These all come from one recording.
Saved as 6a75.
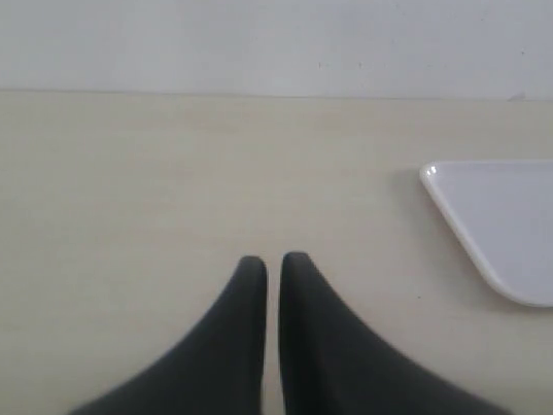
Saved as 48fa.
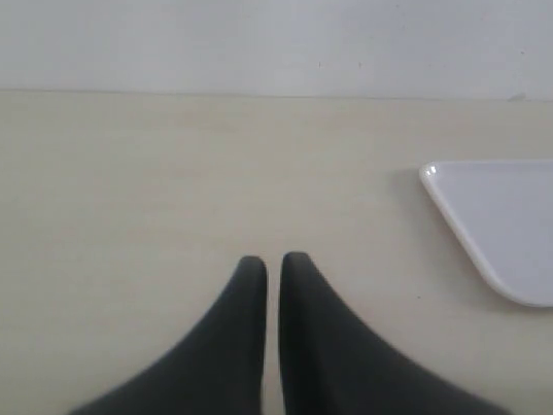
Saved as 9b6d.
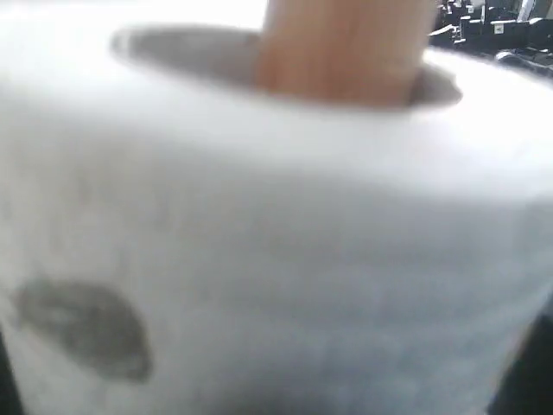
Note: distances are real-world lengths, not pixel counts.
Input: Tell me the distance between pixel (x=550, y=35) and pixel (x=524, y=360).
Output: 119.0 cm
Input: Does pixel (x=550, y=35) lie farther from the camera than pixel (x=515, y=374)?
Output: yes
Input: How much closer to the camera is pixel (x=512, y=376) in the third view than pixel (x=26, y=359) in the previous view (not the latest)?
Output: 23.4 cm
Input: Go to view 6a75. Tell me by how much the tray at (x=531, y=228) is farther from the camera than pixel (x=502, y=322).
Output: 8.7 cm
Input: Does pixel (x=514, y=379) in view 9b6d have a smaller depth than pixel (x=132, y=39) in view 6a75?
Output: yes
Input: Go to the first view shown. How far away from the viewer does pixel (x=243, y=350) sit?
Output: 7.5 cm
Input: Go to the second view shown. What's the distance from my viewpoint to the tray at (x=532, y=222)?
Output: 44.9 cm
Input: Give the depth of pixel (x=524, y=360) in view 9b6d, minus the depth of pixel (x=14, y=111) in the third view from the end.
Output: -52.3 cm
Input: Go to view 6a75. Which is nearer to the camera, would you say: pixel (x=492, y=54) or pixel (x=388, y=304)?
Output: pixel (x=388, y=304)
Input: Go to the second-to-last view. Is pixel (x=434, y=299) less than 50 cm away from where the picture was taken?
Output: yes
